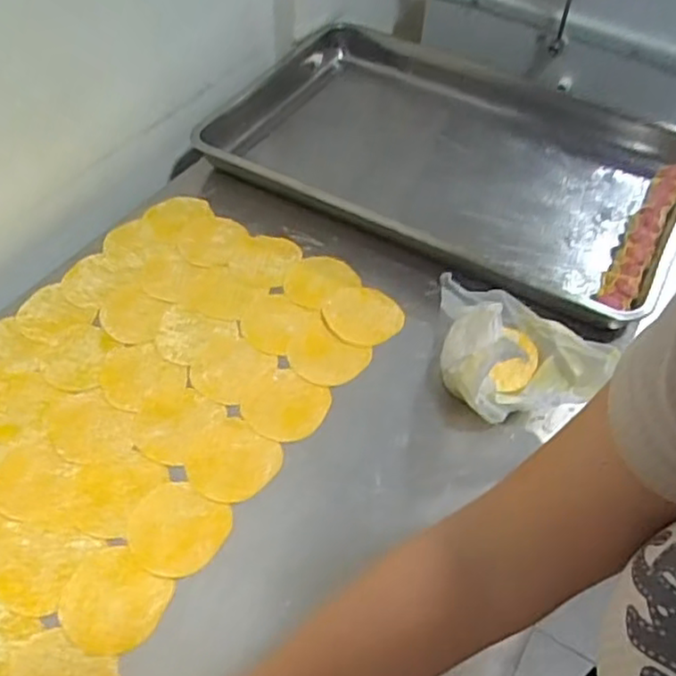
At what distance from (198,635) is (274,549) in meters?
0.088

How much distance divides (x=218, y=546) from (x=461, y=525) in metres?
0.281

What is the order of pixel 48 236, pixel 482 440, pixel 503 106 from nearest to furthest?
1. pixel 482 440
2. pixel 48 236
3. pixel 503 106

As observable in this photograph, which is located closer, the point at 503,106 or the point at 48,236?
the point at 48,236

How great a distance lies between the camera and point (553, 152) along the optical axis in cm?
94.0

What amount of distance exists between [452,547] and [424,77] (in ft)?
2.618

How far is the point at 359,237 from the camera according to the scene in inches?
33.04

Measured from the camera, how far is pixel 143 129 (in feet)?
2.816

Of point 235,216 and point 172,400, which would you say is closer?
point 172,400

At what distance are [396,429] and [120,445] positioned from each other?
25.7 cm

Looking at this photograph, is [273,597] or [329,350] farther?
[329,350]

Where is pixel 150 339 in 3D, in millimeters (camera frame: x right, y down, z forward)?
(-195, 1, 730)

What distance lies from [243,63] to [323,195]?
365 mm

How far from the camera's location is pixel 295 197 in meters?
0.844

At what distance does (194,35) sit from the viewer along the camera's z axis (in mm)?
972

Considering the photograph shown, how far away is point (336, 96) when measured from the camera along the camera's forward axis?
104.5 centimetres

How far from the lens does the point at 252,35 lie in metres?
0.992

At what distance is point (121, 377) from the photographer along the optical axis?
2.285 ft

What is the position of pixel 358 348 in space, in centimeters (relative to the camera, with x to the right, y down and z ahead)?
(2.1, 1.1, 71.9)

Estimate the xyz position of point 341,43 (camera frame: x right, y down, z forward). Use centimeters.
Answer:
(0.5, -45.3, 107.7)

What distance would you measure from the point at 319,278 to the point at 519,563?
48.0 cm

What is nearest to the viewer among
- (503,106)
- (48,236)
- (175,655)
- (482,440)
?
(175,655)

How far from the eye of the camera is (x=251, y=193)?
34.56 inches
